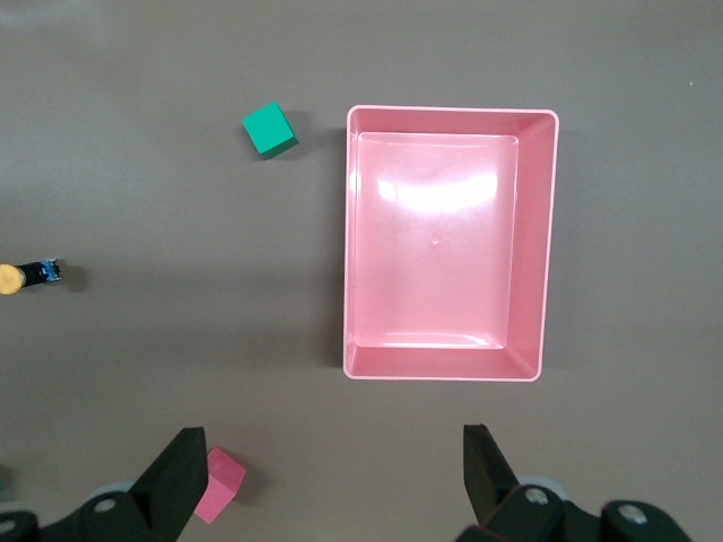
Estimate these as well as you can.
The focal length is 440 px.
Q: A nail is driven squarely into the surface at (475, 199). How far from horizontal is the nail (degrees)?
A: 90 deg
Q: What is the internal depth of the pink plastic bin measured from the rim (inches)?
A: 3.5 in
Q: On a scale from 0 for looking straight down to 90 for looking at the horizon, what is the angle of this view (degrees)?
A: 7 deg
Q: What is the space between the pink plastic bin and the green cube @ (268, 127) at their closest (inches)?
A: 2.6 in
